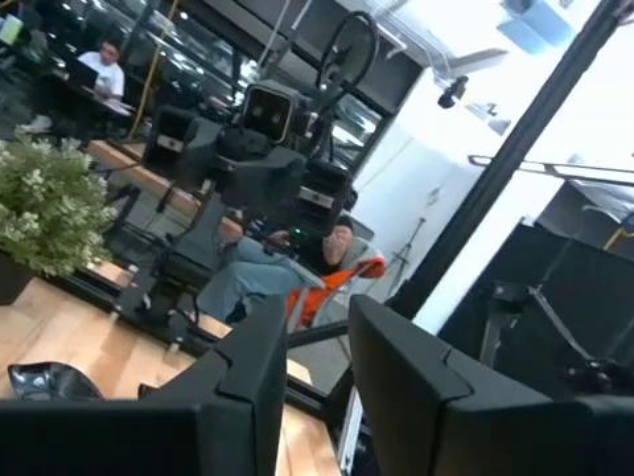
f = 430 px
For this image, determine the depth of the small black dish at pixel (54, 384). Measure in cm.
43.3
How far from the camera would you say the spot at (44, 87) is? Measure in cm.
379.7
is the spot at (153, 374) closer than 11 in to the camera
nope
